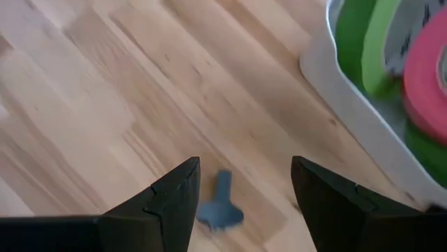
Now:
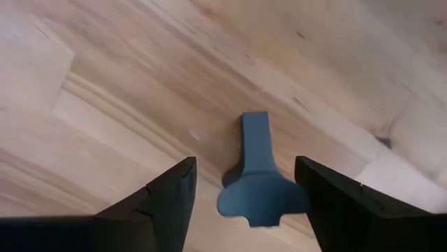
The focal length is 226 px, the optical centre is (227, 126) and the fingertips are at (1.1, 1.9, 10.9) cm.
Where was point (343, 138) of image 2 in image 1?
[272, 199]
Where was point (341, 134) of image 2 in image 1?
[271, 196]
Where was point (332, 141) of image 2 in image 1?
[263, 198]
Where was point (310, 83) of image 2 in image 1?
[255, 161]
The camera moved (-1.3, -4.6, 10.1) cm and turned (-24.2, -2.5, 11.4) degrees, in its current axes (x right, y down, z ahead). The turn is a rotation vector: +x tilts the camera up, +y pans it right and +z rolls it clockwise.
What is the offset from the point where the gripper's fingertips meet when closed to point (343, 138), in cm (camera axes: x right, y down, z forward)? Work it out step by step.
Same point in image 1: (272, 199)
Lens distortion: small
Corrected for the turn = (272, 199) rotated by (24.2, 2.5, -11.4) degrees = (284, 91)
Parallax in x = 284 − 343 = -59 px
Pixels from centre = 284 − 227 = 57 px
Depth = (focal length × move right − pixels from centre × move ahead) / parallax = (226 × (-1.3) − 57 × 10.1) / (-59) = (-293.8 − 575.7) / (-59) = -869.5 / (-59) = 14.7 cm
Right of the camera = (x − centre x) × depth / focal length = (343 − 227) × 14.7 / 226 = 7.5 cm
Down from the camera = (y − centre y) × depth / focal length = (138 − 126) × 14.7 / 226 = 0.8 cm
Offset = (right, down, depth) − fingertips = (7.5, 0.8, 14.7) − (1.1, 1.9, 10.9) = (6.4, -1.1, 3.8) cm
If I closed now, would that point be between the fingertips? no
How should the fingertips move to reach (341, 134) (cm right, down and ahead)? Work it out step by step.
Same point in image 1: (271, 196)
Lens distortion: small
Corrected for the turn = (271, 196) rotated by (24.2, 2.5, -11.4) degrees = (283, 88)
Parallax in x = 283 − 341 = -58 px
Pixels from centre = 283 − 227 = 56 px
Depth = (focal length × move right − pixels from centre × move ahead) / parallax = (226 × (-1.3) − 56 × 10.1) / (-58) = (-293.8 − 565.6) / (-58) = -859.4 / (-58) = 14.8 cm
Right of the camera = (x − centre x) × depth / focal length = (341 − 227) × 14.8 / 226 = 7.5 cm
Down from the camera = (y − centre y) × depth / focal length = (134 − 126) × 14.8 / 226 = 0.5 cm
Offset = (right, down, depth) − fingertips = (7.5, 0.5, 14.8) − (1.1, 1.9, 10.9) = (6.4, -1.4, 3.9) cm
If I closed now, would that point be between the fingertips? no
